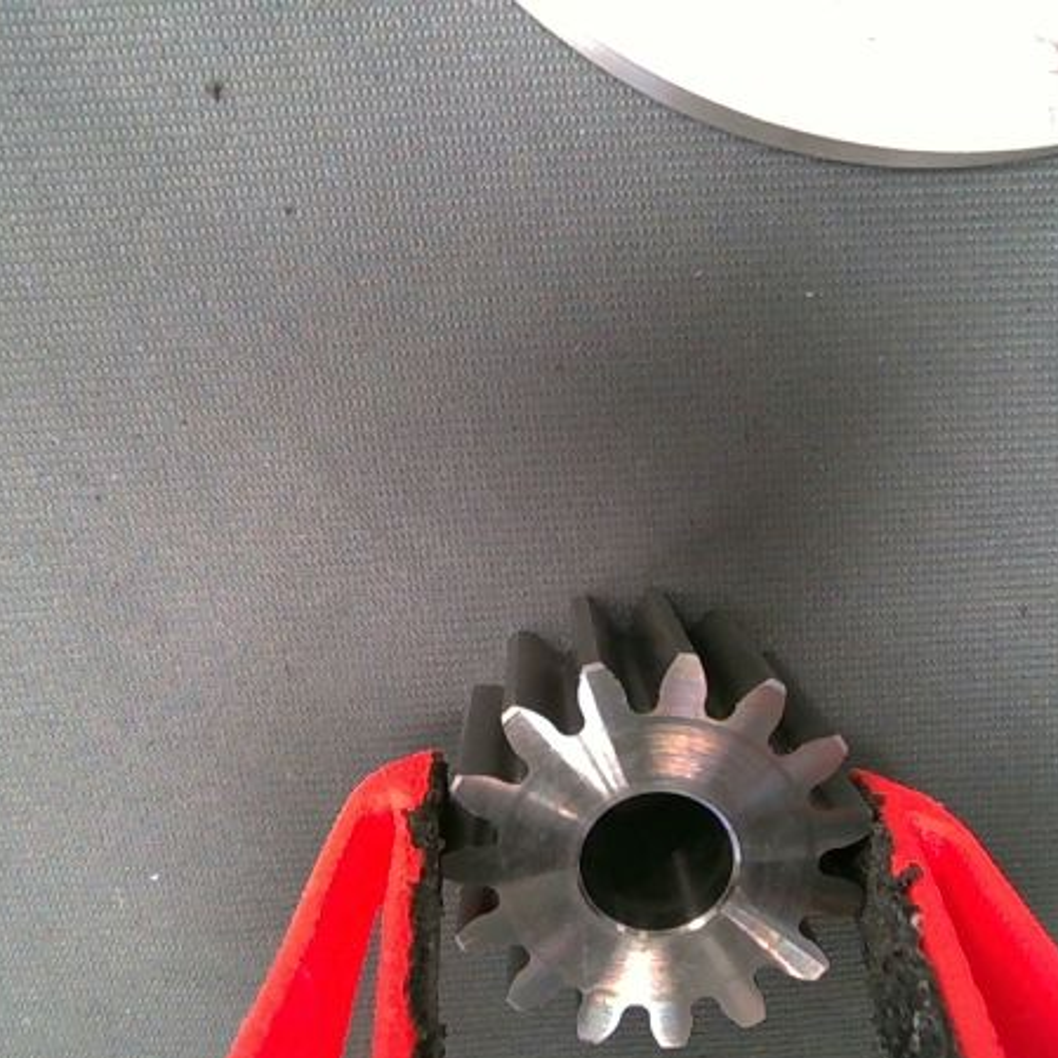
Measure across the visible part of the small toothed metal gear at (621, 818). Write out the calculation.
True size ~ 3.7 cm
Edges: (458, 802), (855, 841)
Size in the image = sqrt((855 - 458)**2 + (841 - 802)**2) = 399 px
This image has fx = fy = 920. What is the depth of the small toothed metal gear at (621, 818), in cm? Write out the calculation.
Depth = focal length * true size / size in the image = 920 * 3.7 / 399 = 8.5 cm
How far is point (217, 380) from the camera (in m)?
0.098
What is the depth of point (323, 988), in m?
0.072
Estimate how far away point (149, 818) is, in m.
0.109
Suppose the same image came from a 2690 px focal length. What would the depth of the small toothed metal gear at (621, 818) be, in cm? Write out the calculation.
Depth = focal length * true size / size in the image = 2690 * 3.7 / 399 = 24.9 cm
